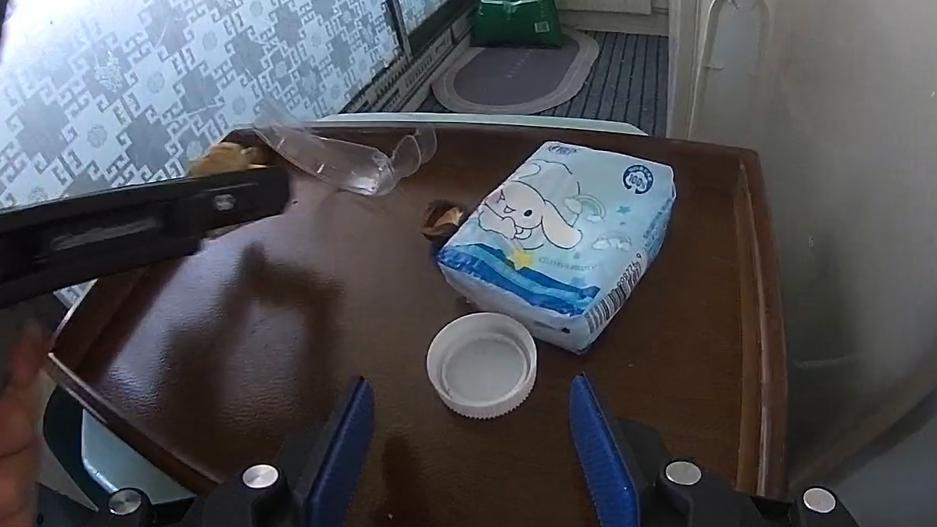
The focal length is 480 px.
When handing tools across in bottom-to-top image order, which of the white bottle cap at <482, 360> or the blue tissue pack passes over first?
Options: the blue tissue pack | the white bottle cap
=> the white bottle cap
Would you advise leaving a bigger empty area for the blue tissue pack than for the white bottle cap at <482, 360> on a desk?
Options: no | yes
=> yes
